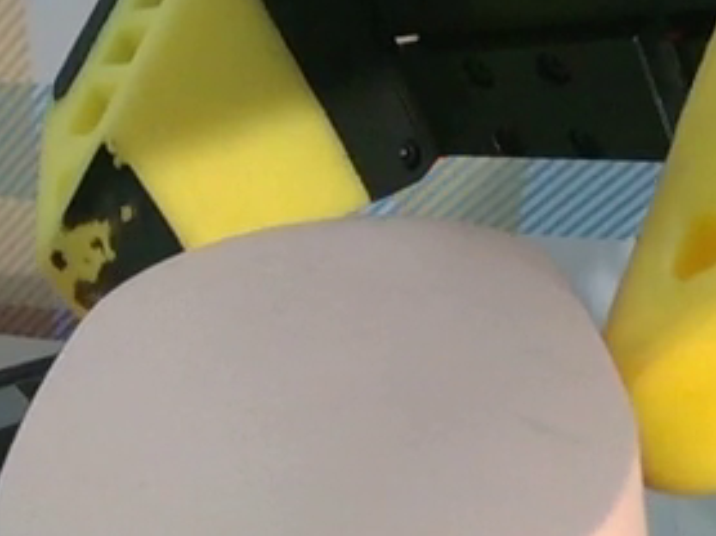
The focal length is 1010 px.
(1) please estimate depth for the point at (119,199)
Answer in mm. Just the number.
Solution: 147
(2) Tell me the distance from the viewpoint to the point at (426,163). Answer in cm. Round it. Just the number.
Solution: 19
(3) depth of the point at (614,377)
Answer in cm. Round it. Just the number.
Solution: 7
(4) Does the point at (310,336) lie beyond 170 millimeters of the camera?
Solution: nope
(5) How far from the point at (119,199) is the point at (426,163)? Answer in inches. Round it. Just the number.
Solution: 3
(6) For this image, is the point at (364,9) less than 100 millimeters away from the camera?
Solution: nope
